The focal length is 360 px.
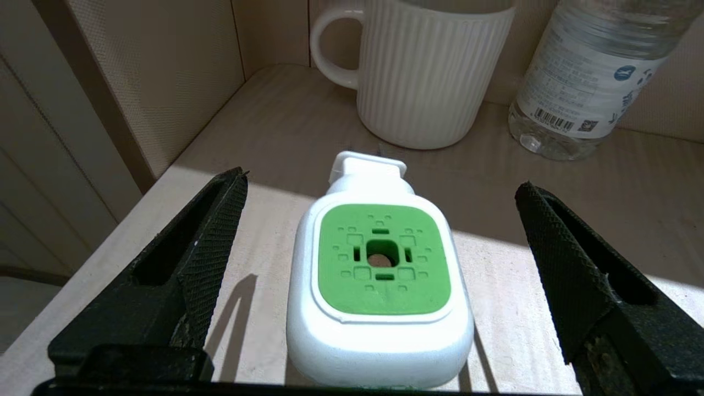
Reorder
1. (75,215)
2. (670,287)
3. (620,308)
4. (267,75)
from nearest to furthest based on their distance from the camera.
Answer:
(620,308)
(670,287)
(267,75)
(75,215)

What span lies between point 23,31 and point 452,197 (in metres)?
0.480

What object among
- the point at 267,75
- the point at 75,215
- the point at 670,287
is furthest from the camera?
the point at 75,215

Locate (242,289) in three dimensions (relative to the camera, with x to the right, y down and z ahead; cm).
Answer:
(-6.2, 5.2, 19.7)

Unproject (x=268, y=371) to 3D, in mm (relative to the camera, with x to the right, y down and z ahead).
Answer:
(-42, 85, 171)

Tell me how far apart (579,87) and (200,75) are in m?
0.249

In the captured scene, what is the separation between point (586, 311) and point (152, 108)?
0.223 meters

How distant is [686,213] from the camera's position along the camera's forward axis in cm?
24.6

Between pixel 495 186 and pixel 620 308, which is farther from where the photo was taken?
pixel 495 186

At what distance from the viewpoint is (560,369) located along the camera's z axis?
0.559ft

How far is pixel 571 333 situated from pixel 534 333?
0.113m

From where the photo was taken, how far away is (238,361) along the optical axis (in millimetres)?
172

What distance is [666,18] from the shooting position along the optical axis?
0.187 meters

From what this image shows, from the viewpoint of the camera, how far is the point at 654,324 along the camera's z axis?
6.9 cm

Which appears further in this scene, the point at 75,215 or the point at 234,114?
the point at 75,215

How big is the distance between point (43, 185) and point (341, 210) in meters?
0.684

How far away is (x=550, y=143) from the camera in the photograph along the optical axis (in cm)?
25.9

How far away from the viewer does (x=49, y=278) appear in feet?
2.647

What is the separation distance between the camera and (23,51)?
398mm

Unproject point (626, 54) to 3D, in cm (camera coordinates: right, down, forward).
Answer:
(15.7, -8.2, 20.2)

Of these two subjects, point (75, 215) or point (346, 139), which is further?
point (75, 215)

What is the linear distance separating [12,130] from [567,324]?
0.682 m

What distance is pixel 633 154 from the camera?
28.2 centimetres
